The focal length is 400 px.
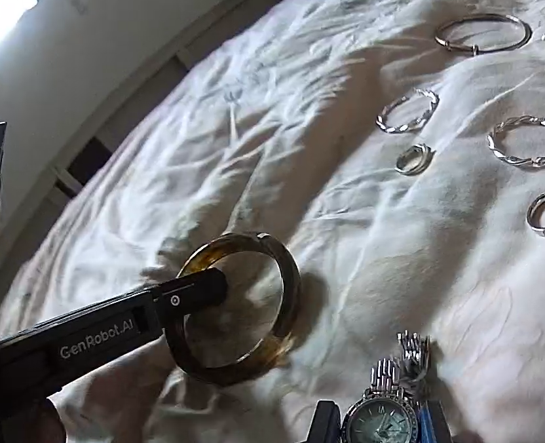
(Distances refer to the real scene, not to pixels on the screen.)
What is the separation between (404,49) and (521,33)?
87 mm

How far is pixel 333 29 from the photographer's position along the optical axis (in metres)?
0.424

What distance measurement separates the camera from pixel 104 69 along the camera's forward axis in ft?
4.457

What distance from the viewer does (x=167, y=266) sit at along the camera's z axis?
244 mm

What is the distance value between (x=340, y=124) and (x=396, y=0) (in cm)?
28.0

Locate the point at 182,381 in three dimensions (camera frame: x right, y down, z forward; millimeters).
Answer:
(-50, 79, 195)

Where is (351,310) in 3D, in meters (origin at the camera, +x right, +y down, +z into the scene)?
(0.031, 0.035, 0.156)

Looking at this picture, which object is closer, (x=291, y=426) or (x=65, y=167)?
(x=291, y=426)

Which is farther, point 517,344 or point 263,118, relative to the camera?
point 263,118

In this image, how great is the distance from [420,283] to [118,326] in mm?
112

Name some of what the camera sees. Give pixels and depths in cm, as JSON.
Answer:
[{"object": "silver watch", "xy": [379, 430], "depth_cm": 10.0}]

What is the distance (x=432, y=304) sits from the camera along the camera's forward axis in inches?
5.37

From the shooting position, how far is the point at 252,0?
1.695 metres

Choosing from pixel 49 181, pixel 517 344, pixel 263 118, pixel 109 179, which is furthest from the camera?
pixel 49 181

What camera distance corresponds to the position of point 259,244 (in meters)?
0.206

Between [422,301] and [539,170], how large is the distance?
78 millimetres

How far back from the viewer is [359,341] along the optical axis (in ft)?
0.473

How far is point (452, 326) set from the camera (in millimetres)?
124
